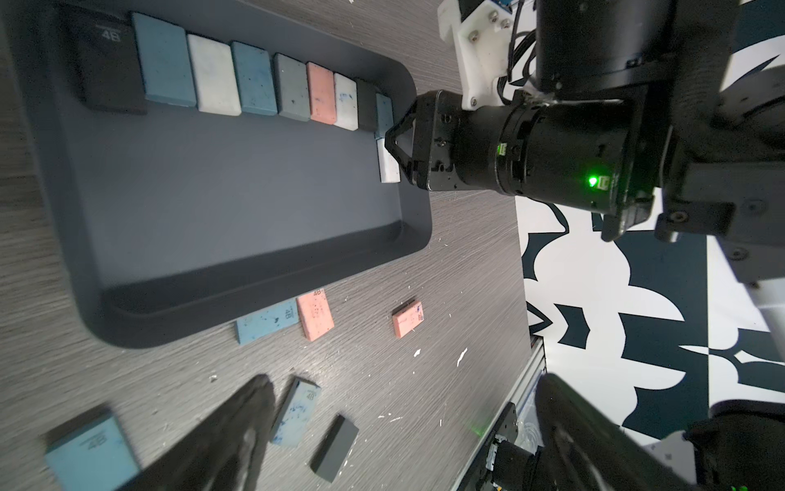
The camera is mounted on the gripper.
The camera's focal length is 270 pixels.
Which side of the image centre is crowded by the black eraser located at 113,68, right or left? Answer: left
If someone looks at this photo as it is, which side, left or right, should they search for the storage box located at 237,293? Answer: left
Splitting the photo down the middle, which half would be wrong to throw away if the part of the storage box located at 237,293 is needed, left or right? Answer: left
